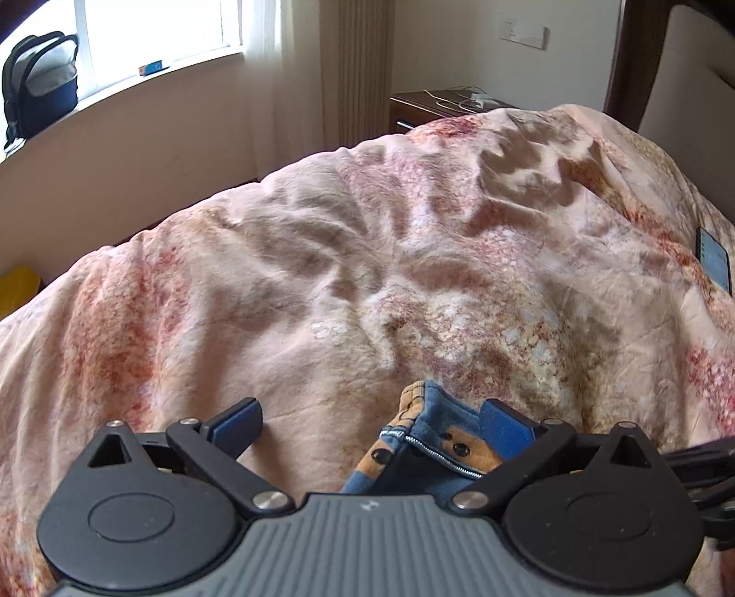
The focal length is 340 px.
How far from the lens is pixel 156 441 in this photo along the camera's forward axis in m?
0.080

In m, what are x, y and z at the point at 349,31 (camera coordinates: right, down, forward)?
(-0.080, -1.105, 0.962)

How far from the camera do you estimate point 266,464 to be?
0.441 ft

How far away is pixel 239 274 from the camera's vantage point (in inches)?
7.42

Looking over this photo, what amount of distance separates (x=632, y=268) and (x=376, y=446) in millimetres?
244

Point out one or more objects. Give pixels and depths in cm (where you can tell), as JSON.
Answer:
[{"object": "nightstand", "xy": [432, 108], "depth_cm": 79.9}, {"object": "dark backpack", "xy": [42, 78]}, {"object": "floral bed cover", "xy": [368, 276], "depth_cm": 21.3}, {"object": "headboard", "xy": [680, 74]}, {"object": "phone", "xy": [715, 260]}]

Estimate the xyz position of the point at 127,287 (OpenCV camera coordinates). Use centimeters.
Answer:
(-15.3, -2.0, 17.4)

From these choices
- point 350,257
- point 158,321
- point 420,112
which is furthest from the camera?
point 420,112

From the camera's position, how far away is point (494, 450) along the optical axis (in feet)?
0.421

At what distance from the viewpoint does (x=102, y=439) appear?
68mm

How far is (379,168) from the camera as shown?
0.274 metres

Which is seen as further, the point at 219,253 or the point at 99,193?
the point at 99,193

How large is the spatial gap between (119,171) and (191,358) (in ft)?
4.174

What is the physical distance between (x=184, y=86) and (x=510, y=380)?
135.8 cm

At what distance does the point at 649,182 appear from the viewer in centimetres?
34.0

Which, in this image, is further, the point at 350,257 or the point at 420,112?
the point at 420,112

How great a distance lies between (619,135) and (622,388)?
1.691 feet

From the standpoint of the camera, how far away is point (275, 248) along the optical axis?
0.211 metres
